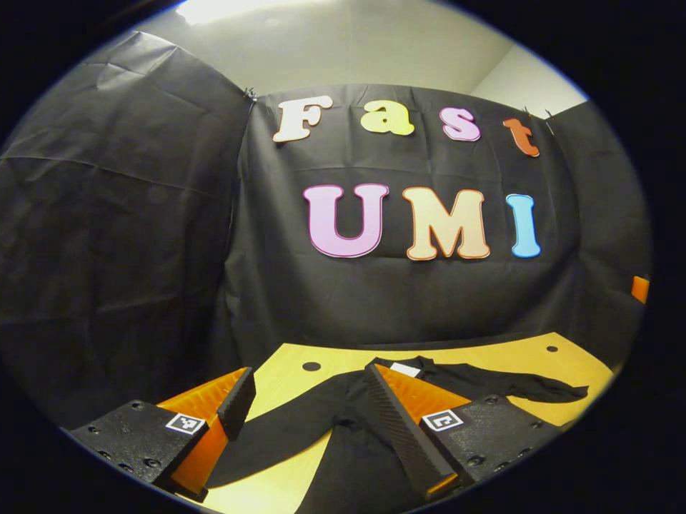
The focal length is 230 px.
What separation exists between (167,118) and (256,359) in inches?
44.87

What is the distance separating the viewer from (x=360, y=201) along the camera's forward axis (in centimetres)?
80.0

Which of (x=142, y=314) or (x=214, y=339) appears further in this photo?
(x=214, y=339)

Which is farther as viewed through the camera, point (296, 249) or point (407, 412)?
point (296, 249)

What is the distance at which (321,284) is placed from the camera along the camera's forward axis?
31.47 inches

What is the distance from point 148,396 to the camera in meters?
0.301

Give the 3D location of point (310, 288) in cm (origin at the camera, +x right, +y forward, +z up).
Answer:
(-11.6, 80.3, -13.1)

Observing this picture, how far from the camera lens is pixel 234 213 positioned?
34.34 inches

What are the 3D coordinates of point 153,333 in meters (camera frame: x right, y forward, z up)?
(-0.489, 0.409, -0.233)

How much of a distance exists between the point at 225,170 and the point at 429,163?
32.65 inches

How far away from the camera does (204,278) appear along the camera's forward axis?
2.227 ft

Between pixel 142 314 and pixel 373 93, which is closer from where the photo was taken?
pixel 142 314

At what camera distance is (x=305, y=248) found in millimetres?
818

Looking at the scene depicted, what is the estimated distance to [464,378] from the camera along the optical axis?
1.443ft

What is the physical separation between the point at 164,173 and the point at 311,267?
2.032ft

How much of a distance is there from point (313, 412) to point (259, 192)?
2.963 ft

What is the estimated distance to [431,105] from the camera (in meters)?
0.775
